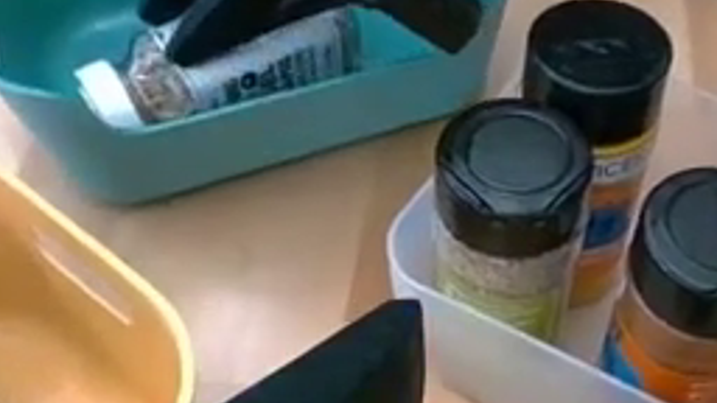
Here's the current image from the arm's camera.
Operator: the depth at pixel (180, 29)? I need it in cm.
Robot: 35.0 centimetres
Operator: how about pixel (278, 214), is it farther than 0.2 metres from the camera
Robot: yes
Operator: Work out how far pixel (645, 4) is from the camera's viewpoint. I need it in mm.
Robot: 445 millimetres
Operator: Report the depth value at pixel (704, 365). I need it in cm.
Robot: 23.7 centimetres
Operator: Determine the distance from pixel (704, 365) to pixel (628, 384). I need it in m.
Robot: 0.029 metres
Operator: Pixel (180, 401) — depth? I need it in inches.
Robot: 9.4 inches
